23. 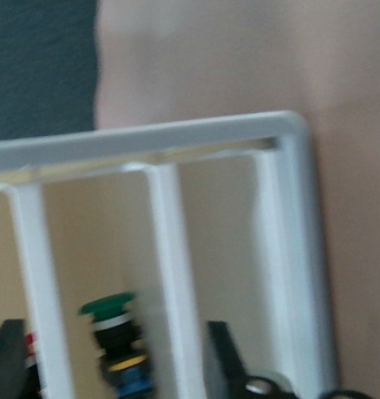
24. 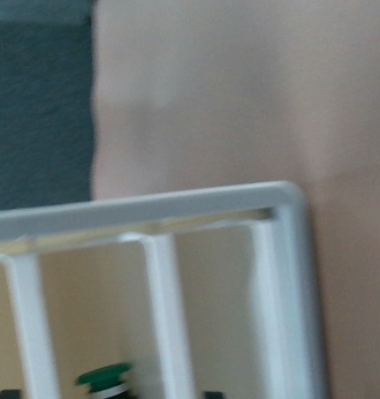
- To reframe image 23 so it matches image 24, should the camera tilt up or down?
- Up.
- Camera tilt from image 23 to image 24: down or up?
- Up.
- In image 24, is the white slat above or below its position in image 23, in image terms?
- Below.
